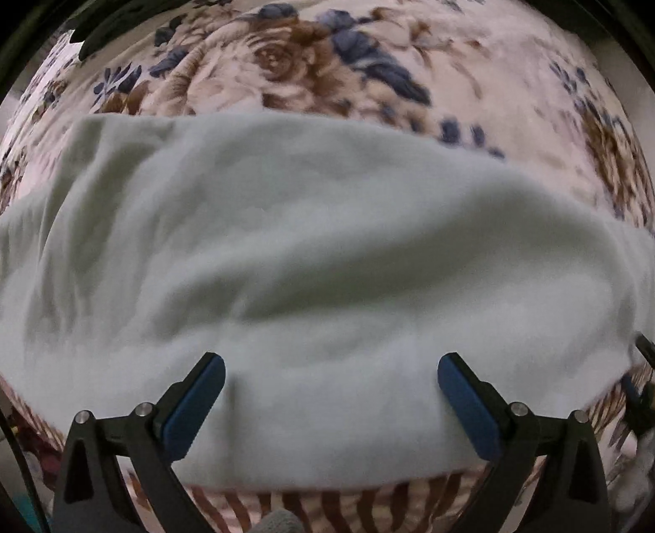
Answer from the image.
Query: Next, the distance between pixel (307, 350) and pixel (313, 191). Use metres.
Result: 0.075 metres
Query: Compare the depth of pixel (410, 75) and pixel (164, 191). Which is farther?
Result: pixel (410, 75)
Query: Give me the direct distance from the floral blanket at (371, 64) to pixel (356, 68). Use metres.
Result: 0.013 metres
